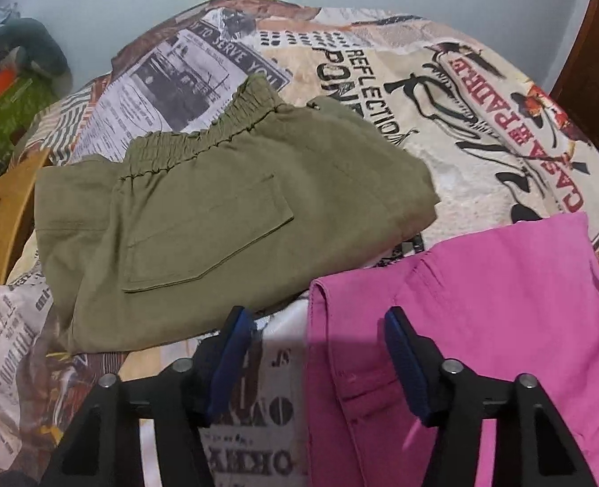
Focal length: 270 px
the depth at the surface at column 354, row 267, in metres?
About 0.136m.

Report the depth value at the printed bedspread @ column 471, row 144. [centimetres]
About 21.0cm.

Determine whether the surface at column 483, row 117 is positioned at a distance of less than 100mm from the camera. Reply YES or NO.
NO.

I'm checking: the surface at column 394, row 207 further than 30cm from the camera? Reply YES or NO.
NO.

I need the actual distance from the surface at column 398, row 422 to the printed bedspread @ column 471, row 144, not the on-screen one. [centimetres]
About 24.0cm.

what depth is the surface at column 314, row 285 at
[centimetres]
About 12.5cm.

